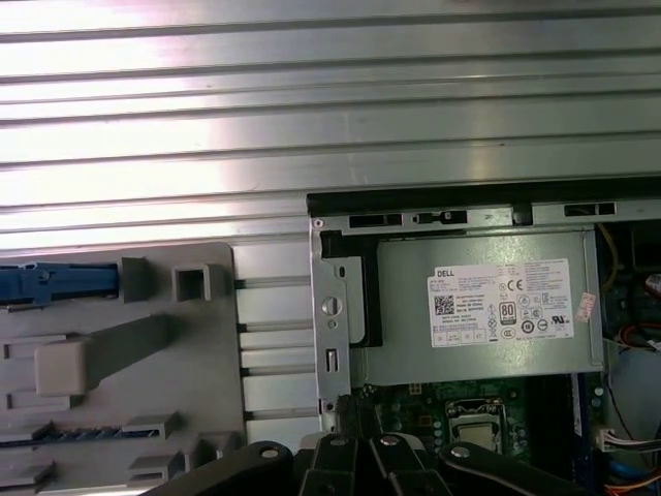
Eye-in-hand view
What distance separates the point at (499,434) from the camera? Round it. That's 35 cm.
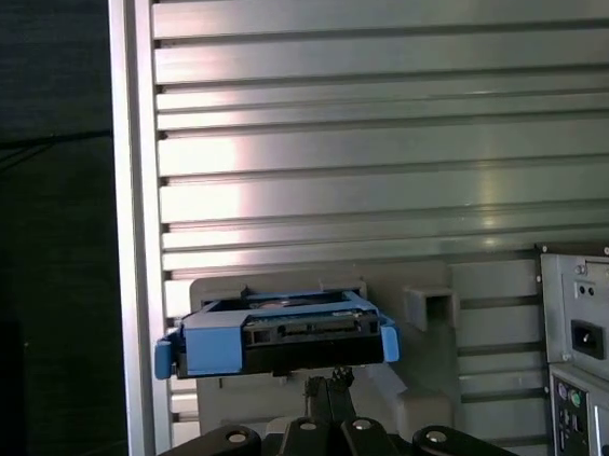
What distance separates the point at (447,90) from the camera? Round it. That's 37 cm.
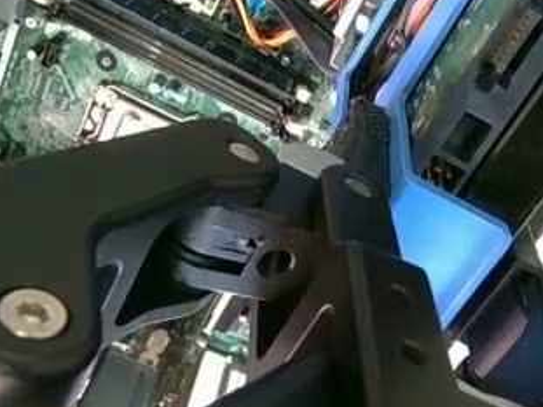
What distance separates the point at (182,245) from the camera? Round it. That's 11 cm.
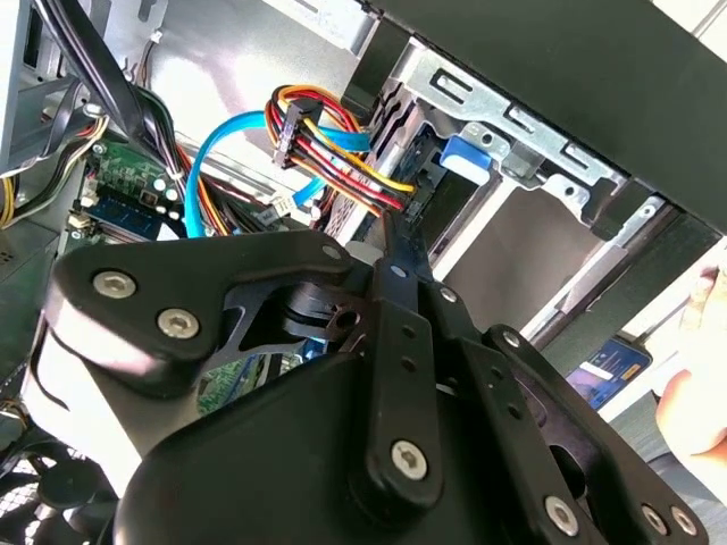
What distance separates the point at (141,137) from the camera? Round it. That's 22 cm.
